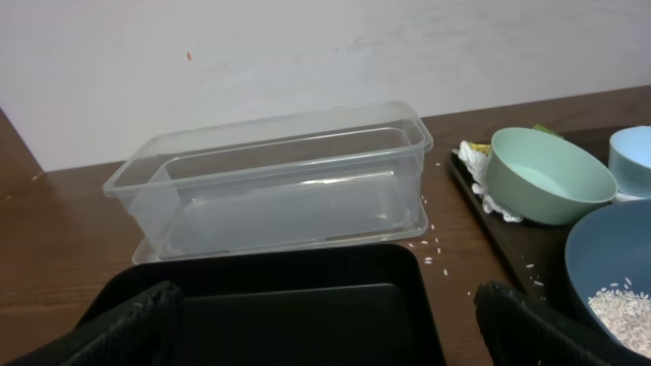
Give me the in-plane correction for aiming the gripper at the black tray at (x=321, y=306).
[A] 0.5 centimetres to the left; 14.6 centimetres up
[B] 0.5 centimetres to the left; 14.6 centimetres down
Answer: B
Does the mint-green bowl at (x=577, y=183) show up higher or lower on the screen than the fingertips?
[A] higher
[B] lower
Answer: A
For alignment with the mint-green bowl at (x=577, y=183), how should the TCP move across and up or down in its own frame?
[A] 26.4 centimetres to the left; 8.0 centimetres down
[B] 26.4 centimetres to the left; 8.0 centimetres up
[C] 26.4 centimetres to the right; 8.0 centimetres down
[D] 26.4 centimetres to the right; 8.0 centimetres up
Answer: C
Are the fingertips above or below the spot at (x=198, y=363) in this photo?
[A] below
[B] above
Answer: B
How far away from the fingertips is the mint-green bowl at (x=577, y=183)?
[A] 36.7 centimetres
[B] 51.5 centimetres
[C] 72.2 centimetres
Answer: A
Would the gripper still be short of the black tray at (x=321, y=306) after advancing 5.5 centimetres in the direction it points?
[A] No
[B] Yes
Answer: B
